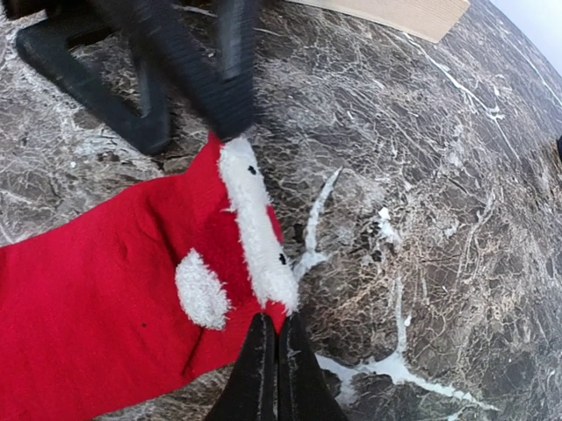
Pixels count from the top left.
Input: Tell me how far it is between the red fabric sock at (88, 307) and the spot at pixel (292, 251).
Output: 8.7 centimetres.
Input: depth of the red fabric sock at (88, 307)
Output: 9.8 centimetres.
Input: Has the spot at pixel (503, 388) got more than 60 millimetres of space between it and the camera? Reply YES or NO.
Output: YES.
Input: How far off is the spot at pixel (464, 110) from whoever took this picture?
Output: 19.0 centimetres.
